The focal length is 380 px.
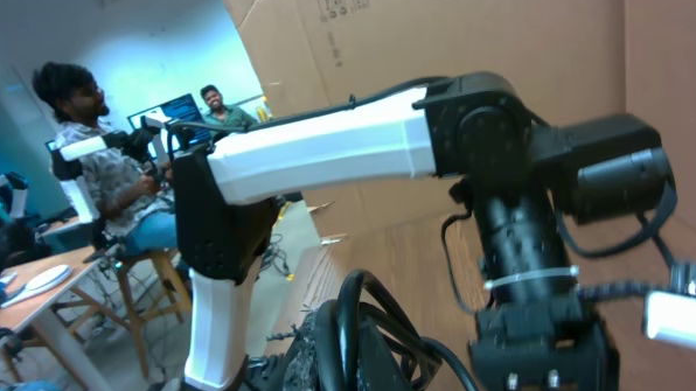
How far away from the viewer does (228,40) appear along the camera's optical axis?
341.5 cm

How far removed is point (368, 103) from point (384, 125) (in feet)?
0.129

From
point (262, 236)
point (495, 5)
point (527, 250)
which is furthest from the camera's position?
point (495, 5)

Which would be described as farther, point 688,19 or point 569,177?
point 688,19

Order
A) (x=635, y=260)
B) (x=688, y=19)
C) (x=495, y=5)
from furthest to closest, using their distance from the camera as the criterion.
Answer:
(x=495, y=5) > (x=635, y=260) > (x=688, y=19)

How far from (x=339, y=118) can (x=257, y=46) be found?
650 millimetres

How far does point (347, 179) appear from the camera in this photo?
29.1cm

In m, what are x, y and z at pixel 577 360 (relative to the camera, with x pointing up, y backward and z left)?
(-0.088, -0.200, -0.123)

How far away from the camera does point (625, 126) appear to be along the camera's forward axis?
0.814 feet

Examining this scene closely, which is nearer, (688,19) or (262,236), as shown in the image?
(262,236)

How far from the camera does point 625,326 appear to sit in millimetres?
528

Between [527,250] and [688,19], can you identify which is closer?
[527,250]

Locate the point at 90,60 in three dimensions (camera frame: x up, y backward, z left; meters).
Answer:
(1.264, -3.508, 2.397)

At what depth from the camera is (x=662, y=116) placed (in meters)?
0.636

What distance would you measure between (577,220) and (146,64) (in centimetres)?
401.8

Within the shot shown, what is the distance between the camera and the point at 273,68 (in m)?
0.857

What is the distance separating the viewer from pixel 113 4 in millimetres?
3321

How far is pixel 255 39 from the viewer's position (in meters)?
0.832

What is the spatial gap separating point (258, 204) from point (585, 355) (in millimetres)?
274

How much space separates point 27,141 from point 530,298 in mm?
4901

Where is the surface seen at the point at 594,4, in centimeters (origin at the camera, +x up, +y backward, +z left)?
(39.8, -77.2, -51.3)

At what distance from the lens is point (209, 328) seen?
1.322ft

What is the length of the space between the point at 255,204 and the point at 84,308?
2992 millimetres
